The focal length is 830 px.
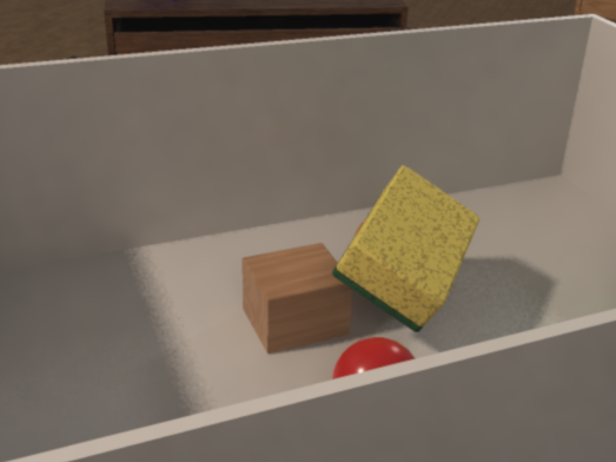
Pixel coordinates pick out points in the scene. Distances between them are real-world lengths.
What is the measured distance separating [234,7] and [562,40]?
1.472m

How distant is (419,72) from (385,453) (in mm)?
452

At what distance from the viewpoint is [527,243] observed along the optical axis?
73.1 centimetres

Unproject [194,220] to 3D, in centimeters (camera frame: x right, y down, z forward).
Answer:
(-9.7, -0.9, 71.7)

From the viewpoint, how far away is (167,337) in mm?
606

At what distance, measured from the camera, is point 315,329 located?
1.958 ft

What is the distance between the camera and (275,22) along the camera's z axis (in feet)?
7.564

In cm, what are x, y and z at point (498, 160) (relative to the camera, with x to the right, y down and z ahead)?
(18.9, -6.9, 81.0)

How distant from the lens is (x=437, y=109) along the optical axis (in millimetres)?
752

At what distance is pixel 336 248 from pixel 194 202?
0.417ft

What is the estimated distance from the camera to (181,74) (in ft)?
2.123

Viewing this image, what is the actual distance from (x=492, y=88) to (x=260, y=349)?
34.3 cm

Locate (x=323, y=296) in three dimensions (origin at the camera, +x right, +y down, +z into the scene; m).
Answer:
(0.011, 0.046, 0.584)

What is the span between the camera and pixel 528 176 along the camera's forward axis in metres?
0.835

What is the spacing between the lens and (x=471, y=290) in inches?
26.23

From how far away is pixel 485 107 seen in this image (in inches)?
30.39
